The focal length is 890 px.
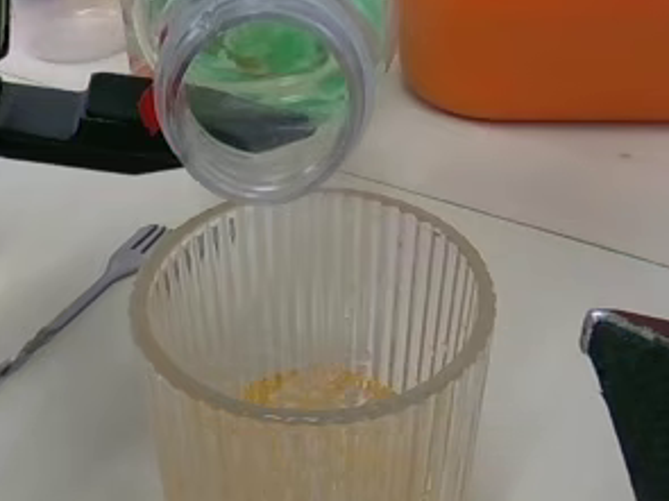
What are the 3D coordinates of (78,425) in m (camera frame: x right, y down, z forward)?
(-0.076, 0.052, 0.257)

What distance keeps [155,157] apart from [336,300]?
5.5cm

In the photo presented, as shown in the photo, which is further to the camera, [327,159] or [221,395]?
[327,159]

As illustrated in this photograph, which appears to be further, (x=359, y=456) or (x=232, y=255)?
(x=232, y=255)

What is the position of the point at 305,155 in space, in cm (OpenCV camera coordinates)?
(-0.7, -2.0, 18.9)

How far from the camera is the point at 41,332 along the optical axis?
286 millimetres

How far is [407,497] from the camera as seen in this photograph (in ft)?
0.533

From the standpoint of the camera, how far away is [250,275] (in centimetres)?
19.5

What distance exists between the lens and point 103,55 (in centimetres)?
45.1

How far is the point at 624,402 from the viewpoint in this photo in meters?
0.101

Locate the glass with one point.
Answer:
[316, 429]

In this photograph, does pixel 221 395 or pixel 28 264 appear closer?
pixel 221 395

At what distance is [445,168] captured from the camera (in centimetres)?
37.1

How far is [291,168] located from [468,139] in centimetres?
21.3

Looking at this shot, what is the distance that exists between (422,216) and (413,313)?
0.022 metres

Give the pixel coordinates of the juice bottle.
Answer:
(268, 62)

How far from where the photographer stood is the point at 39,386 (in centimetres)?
26.9

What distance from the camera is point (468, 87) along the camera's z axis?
0.384 meters

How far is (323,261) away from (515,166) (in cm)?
19.0
